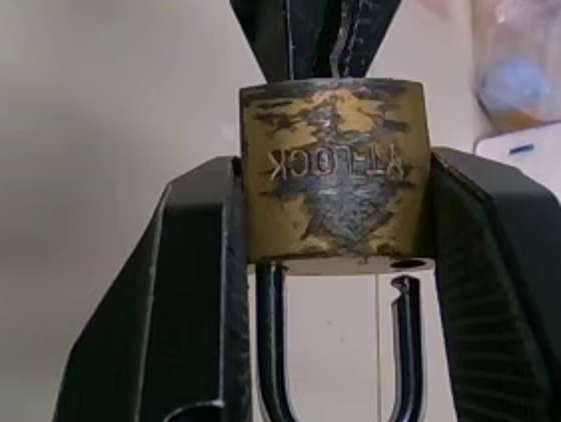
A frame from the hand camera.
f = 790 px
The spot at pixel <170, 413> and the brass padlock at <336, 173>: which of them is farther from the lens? the brass padlock at <336, 173>
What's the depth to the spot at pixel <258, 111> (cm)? 9.5cm
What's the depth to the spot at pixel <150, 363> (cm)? 6.5cm
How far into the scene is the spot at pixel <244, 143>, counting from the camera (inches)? 3.8in
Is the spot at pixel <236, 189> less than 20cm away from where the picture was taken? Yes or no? yes
